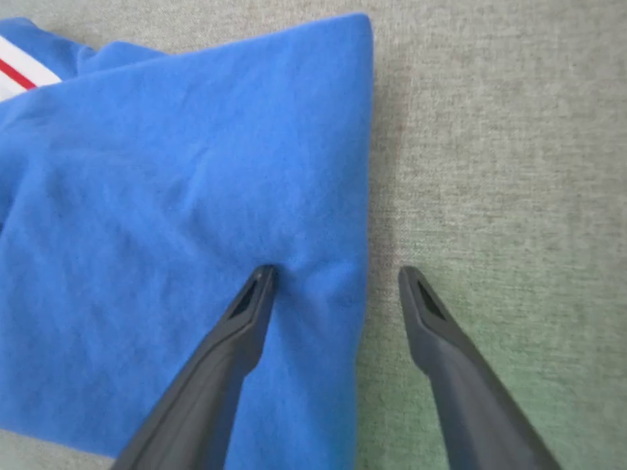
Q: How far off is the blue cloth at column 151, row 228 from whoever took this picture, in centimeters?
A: 10.7 centimeters
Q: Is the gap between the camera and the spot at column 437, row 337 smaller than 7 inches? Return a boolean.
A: true
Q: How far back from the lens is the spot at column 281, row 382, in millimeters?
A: 101 millimeters
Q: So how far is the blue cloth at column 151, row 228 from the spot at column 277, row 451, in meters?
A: 0.081 meters
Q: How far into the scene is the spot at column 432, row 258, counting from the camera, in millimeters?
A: 102 millimeters
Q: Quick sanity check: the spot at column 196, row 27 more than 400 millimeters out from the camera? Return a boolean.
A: false
